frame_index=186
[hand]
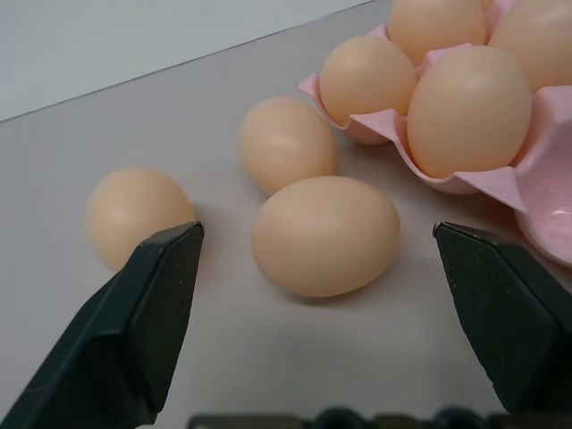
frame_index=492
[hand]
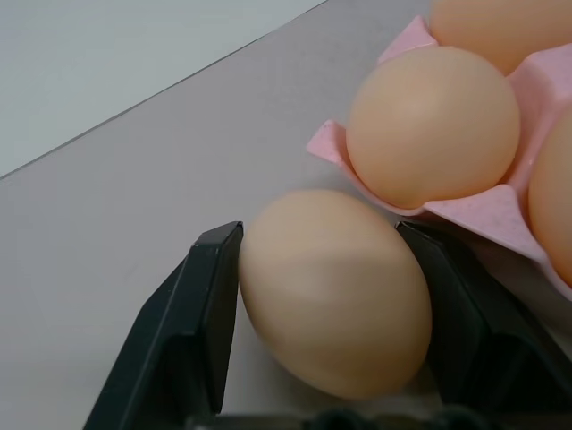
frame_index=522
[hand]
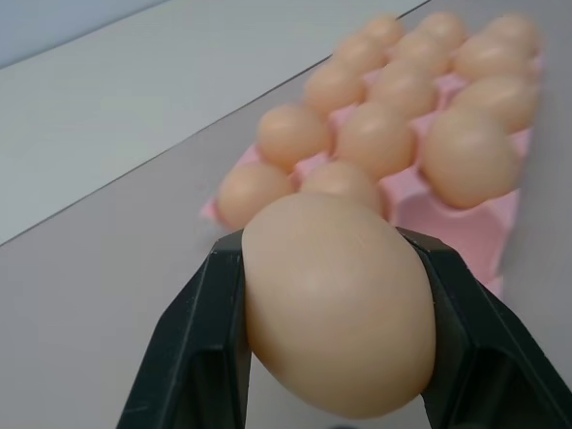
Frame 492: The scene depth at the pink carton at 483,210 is 6.4 cm.
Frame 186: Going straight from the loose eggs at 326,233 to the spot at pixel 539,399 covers 5.9 cm.
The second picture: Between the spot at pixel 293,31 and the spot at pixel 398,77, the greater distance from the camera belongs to the spot at pixel 293,31.
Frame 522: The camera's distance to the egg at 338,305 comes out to 6.6 cm.
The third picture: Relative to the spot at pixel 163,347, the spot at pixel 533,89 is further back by 12.4 cm.
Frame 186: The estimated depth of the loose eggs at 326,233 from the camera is 10.1 cm.
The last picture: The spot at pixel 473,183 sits 15.7 cm from the camera.
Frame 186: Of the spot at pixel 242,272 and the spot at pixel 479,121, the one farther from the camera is the spot at pixel 242,272.
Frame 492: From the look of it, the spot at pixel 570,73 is 7.0 cm from the camera.
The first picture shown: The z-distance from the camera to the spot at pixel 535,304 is 6.2 cm.
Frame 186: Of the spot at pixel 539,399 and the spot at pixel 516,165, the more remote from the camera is the spot at pixel 516,165.
